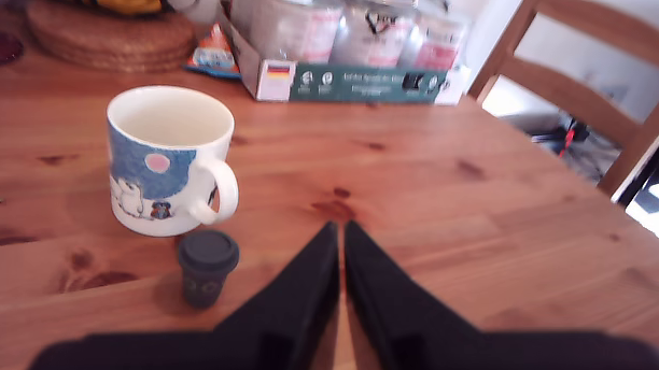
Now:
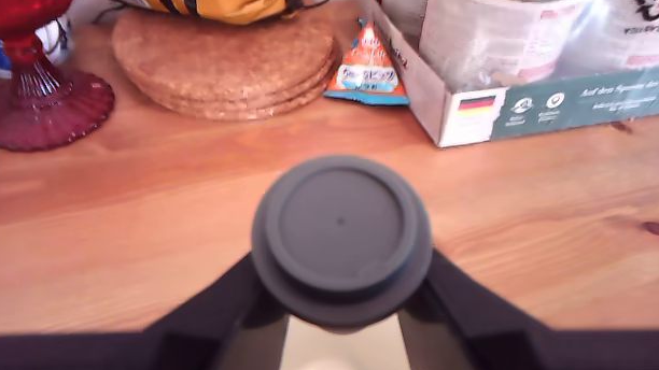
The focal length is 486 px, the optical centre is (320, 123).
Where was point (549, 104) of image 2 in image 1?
[324, 80]
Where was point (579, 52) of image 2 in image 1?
[342, 53]
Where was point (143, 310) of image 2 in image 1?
[44, 145]
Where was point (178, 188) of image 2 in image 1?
[71, 97]
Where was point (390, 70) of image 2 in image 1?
[229, 53]
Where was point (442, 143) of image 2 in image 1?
[258, 97]
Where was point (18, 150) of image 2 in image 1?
out of view
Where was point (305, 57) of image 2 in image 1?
[171, 38]
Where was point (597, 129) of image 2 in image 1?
[356, 104]
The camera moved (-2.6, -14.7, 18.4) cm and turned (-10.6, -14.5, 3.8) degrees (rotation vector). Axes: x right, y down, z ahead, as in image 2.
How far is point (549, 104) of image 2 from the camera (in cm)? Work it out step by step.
Match in image 1: (324, 80)
Lens distortion: small
Corrected for the turn = (324, 80) rotated by (10.6, 14.5, -3.8) degrees = (446, -21)
Parallax in y = -21 - 104 = -125 px
Pixels from centre = -21 - 123 = -144 px
Depth = (focal length * move down - pixels from centre * move ahead) / parallax = (486 * (-14.7) - (-144) * 18.4) / (-125) = (-7144.2 - (-2649.6)) / (-125) = -4494.6 / (-125) = 36.0 cm
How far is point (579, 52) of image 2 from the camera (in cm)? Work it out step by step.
Match in image 1: (342, 53)
Lens distortion: small
Corrected for the turn = (342, 53) rotated by (10.6, 14.5, -3.8) degrees = (465, -54)
Parallax in x = 465 - 579 = -114 px
Pixels from centre = 465 - 320 = 145 px
Depth = (focal length * move right - pixels from centre * move ahead) / parallax = (486 * (-2.6) - 145 * 18.4) / (-114) = (-1263.6 - 2668) / (-114) = -3931.6 / (-114) = 34.5 cm
